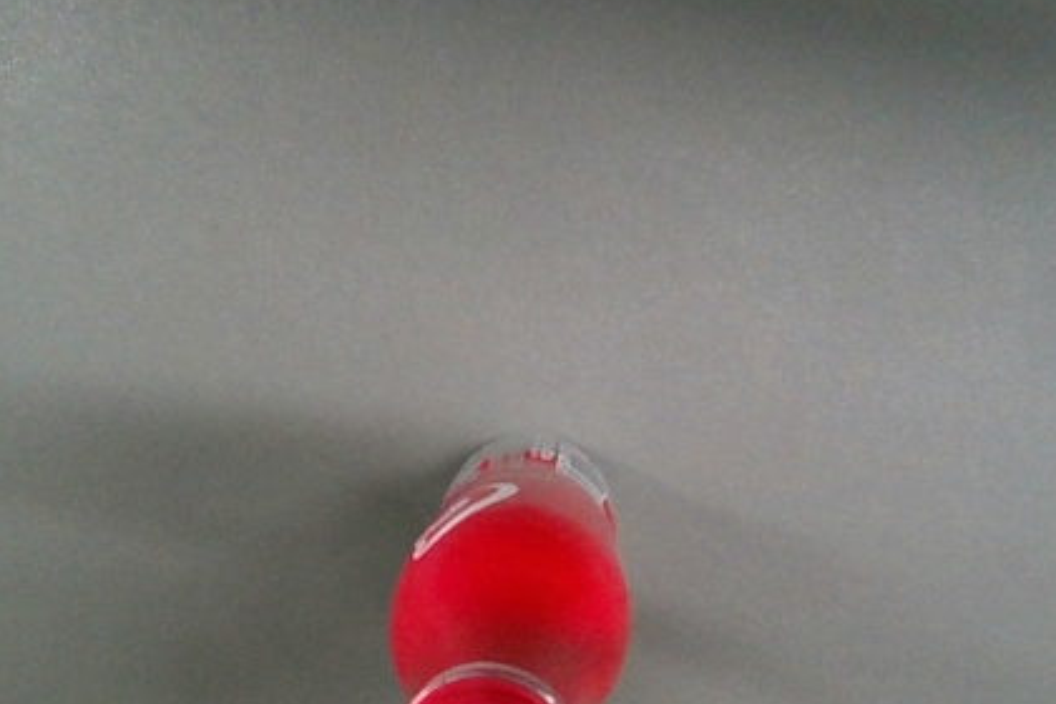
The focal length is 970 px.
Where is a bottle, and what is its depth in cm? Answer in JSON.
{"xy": [509, 617], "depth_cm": 16.6}
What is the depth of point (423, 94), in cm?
28.1
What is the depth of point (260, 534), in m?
0.30
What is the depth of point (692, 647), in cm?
30.6
